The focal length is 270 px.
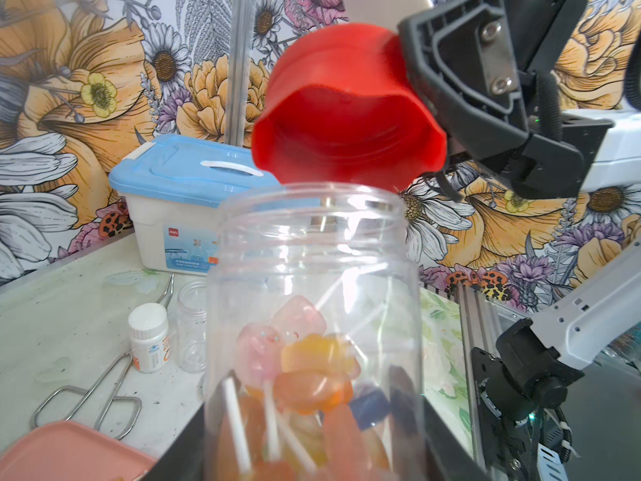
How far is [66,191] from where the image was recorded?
0.465 metres

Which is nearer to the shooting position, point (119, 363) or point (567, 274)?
point (119, 363)

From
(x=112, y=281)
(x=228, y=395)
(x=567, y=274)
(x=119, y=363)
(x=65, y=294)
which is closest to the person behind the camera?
(x=228, y=395)

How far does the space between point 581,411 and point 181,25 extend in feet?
3.334

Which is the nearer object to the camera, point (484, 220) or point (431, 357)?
point (431, 357)

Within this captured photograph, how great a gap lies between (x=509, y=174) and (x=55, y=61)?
0.600 m

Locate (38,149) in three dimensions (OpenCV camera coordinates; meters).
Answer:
(-0.439, -0.132, 0.409)

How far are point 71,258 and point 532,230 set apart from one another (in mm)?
950

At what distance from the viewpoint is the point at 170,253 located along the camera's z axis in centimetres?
48.2

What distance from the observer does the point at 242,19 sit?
0.640 meters

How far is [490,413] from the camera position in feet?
1.424

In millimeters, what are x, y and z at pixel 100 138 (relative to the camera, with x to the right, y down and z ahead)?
(-402, -176, 482)

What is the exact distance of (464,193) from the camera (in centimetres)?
63.8

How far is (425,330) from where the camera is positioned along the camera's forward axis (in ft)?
1.816

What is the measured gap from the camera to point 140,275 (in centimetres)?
49.2

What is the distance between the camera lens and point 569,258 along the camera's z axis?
24.14 inches

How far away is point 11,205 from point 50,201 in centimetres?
5.0
